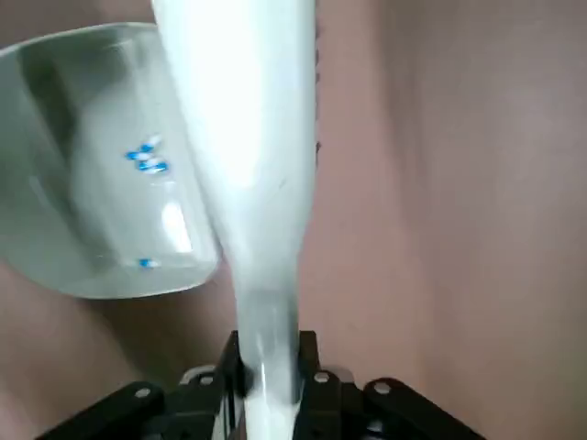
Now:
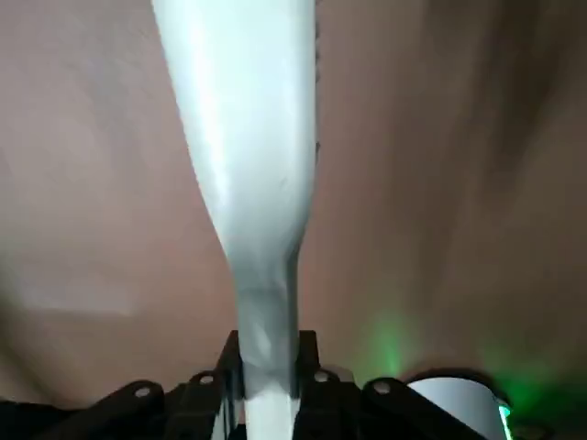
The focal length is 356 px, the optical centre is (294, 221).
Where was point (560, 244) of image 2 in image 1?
out of view
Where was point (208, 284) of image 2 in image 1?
[483, 392]
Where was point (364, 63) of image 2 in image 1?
out of view
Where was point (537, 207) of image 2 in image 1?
out of view
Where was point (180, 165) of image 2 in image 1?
[471, 281]
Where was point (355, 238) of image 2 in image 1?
out of view
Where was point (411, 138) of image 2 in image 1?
out of view
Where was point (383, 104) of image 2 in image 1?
out of view
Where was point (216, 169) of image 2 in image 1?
moved
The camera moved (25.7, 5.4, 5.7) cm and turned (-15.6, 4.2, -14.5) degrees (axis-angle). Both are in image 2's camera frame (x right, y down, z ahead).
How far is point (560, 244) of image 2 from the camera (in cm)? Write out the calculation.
In image 1: out of view, so can't triangulate
Estimated depth ~ 34.3 cm
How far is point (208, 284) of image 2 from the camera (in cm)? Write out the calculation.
In image 1: (483, 392)
Lens distortion: small
With the camera's turn undone = (483, 392) rotated by (15.6, -4.2, 14.5) degrees = (404, 314)
Disparity in x = 404 - 208 = 196 px
Pixels from centre = 404 - 294 = 110 px
Depth = (focal length * move right - pixels from centre * move ahead) / disparity = (356 * 25.7 - 110 * 5.7) / 196 = (9149.2 - 627) / 196 = 8522.2 / 196 = 43.5 cm
